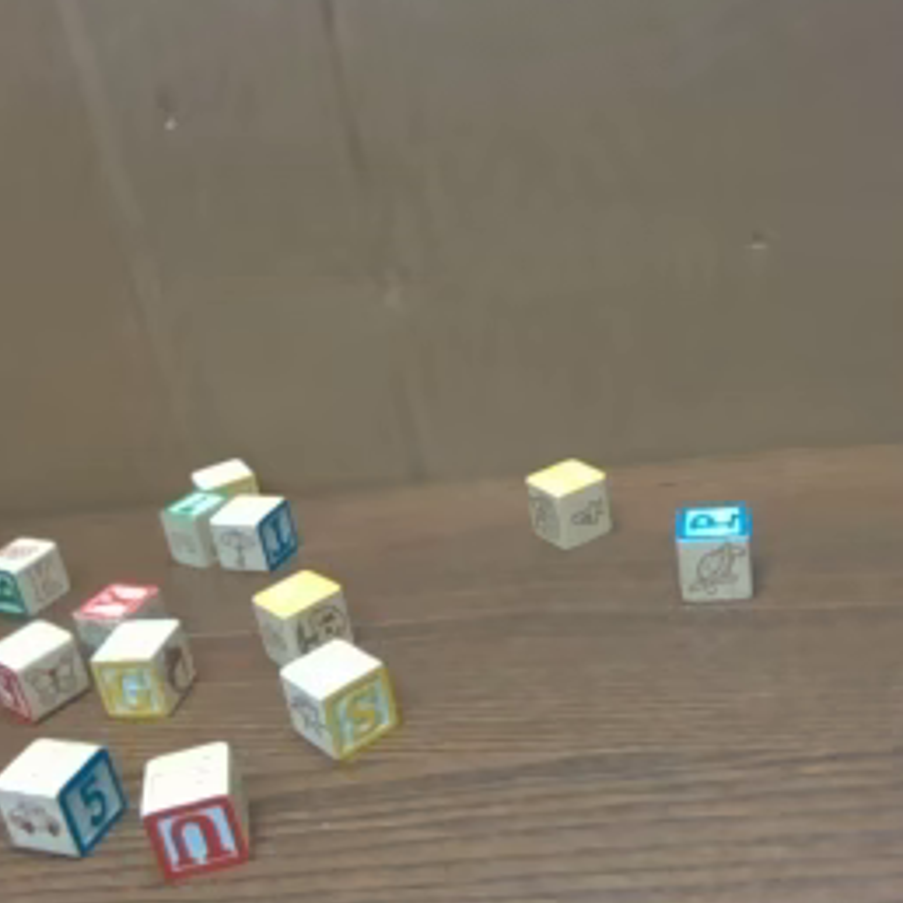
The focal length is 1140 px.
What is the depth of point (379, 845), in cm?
38.4
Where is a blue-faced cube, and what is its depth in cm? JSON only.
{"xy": [712, 526], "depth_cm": 47.7}
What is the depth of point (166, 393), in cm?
67.5
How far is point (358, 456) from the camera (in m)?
0.667
